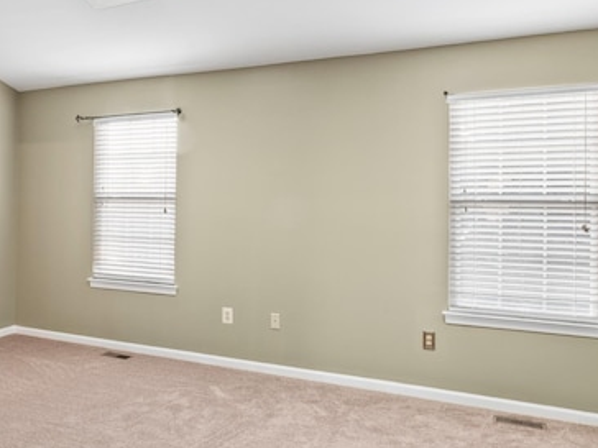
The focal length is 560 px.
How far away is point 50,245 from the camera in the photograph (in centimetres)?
495

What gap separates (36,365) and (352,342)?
2.38 meters

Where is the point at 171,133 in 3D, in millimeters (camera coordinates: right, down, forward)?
(-1056, -750, 4541)

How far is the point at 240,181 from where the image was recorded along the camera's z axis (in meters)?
4.32

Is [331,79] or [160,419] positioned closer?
[160,419]

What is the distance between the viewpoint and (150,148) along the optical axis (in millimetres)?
4604

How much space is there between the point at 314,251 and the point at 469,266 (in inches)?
39.8

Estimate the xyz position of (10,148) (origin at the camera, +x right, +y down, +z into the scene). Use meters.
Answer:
(-2.73, -0.71, 4.97)

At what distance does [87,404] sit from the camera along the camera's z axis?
3.40 meters

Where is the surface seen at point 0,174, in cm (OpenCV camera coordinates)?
(-276, -45, 486)

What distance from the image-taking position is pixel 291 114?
4.17 metres

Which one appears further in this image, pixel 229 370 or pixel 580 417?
pixel 229 370

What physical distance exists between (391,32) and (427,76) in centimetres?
41

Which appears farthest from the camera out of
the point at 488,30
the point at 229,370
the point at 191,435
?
the point at 229,370

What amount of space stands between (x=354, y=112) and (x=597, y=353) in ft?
6.75

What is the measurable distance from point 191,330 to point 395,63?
253 cm

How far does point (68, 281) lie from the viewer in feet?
16.0

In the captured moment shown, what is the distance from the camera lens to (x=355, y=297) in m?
4.05

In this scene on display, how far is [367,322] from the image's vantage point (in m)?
4.03

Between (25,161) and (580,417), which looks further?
(25,161)

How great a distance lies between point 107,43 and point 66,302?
236 centimetres

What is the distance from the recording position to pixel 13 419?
122 inches

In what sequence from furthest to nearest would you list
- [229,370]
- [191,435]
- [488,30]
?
1. [229,370]
2. [488,30]
3. [191,435]
